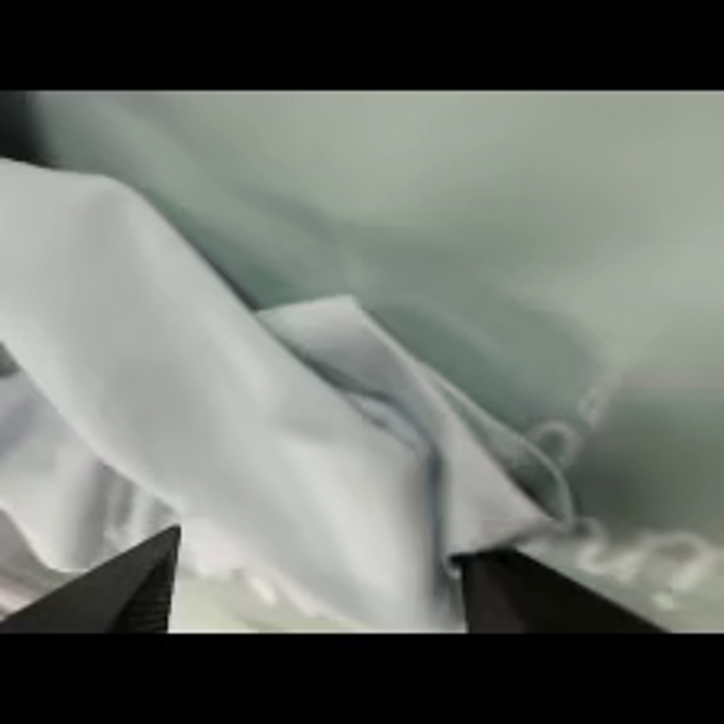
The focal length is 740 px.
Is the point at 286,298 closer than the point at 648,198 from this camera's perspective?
No

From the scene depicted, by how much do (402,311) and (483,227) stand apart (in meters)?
0.03

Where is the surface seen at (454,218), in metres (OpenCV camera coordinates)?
(0.026, -0.034, 0.136)

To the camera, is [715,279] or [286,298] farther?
[286,298]

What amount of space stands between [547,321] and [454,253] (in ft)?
0.07

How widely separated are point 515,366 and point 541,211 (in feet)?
0.11

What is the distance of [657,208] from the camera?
0.12 m

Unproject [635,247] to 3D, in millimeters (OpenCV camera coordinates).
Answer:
(52, -25, 120)

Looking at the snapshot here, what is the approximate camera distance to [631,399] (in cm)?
13.6

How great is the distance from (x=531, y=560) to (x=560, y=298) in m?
0.06

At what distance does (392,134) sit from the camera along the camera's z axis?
0.13 metres

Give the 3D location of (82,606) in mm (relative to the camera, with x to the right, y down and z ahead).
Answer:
(-44, 39, 141)

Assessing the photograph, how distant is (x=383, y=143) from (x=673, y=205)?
5.1cm

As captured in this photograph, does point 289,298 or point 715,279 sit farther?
point 289,298

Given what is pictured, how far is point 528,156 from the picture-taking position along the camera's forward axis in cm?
12.2

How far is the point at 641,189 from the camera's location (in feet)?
0.38

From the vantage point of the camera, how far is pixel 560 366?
14.1 cm

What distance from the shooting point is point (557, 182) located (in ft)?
0.40

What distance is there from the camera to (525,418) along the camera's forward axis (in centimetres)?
15.3

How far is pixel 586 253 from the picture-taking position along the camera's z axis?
0.12 m

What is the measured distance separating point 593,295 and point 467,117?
0.04 metres
